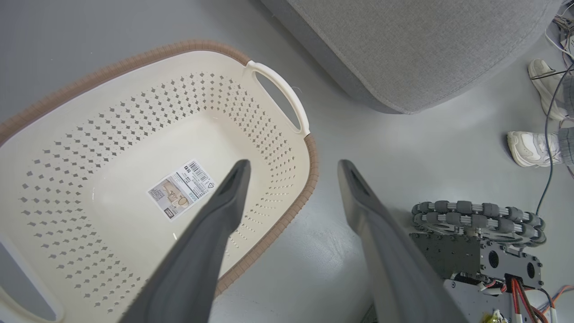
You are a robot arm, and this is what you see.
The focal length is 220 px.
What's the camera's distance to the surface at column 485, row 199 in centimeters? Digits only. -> 51.9
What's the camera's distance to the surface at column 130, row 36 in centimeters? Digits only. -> 33.5
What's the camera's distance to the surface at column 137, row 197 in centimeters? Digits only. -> 28.9
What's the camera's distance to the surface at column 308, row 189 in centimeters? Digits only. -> 23.2
